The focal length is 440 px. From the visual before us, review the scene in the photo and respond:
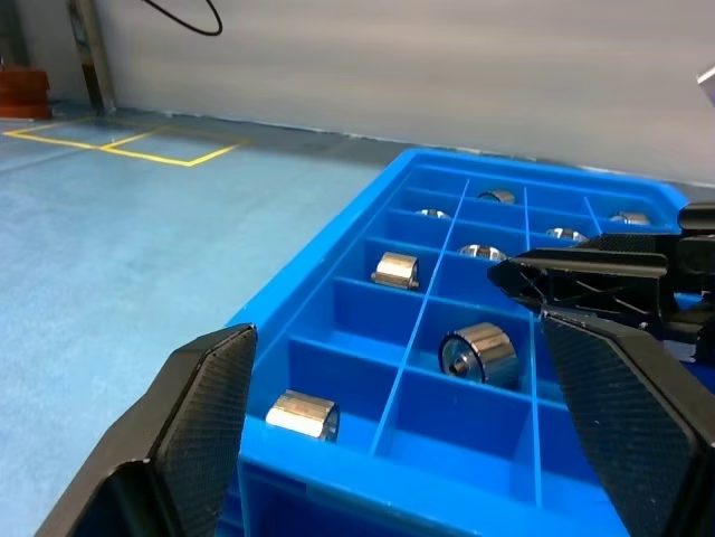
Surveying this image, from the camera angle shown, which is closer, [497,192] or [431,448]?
[431,448]

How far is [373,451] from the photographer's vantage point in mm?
137

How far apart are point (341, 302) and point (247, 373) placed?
0.433 ft

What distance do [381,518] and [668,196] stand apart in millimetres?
333

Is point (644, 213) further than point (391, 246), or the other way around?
point (644, 213)

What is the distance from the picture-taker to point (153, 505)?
0.062 m

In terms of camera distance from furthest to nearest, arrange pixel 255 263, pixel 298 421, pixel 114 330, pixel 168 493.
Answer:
pixel 255 263 > pixel 114 330 > pixel 298 421 > pixel 168 493

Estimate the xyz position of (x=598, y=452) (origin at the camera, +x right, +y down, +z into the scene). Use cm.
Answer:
(4.5, 3.4, 8.2)

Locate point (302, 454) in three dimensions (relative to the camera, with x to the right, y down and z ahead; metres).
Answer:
(-0.015, 0.048, 0.114)

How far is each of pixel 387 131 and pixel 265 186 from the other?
266mm

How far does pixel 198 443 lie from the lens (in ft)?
0.231

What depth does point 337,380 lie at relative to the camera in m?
0.182

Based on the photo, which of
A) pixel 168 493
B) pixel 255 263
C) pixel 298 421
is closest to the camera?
pixel 168 493

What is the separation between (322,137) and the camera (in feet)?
2.169

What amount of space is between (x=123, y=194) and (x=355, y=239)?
0.973 ft

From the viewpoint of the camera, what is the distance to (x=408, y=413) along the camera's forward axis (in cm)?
17.8

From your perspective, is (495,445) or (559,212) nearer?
(495,445)

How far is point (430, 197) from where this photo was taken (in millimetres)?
349

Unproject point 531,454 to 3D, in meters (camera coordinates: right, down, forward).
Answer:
(0.056, 0.060, 0.143)

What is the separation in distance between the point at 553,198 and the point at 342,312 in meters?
0.228

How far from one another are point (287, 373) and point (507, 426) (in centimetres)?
8.9

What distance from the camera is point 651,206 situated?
336 mm

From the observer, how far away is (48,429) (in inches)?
7.32
